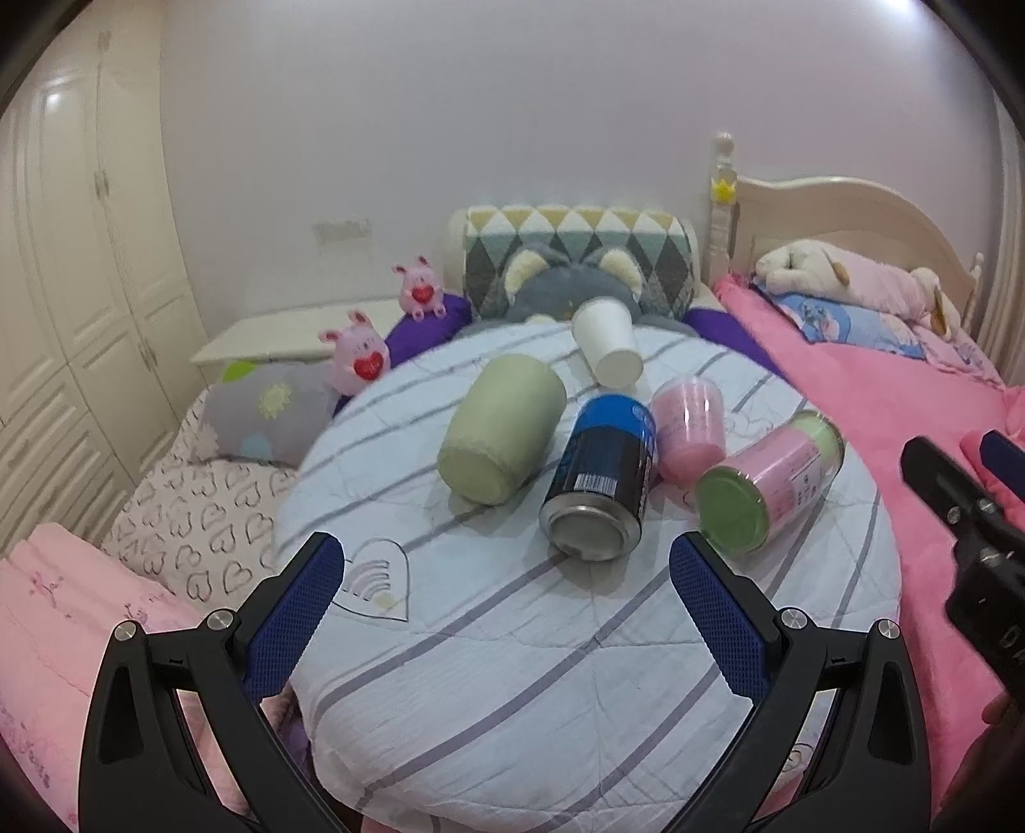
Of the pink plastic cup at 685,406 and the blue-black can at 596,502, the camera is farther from the pink plastic cup.
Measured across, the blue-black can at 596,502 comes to 0.059 metres.
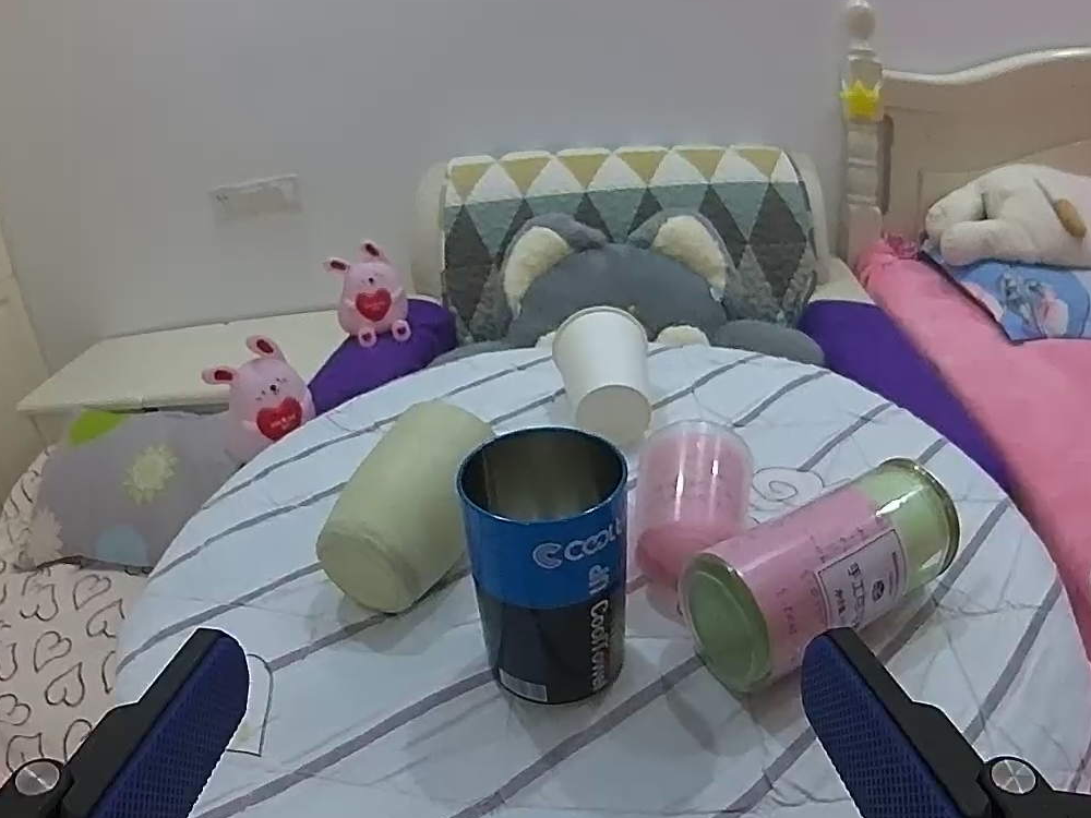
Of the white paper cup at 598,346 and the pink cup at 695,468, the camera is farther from the white paper cup.
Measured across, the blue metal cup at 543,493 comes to 0.059 metres.
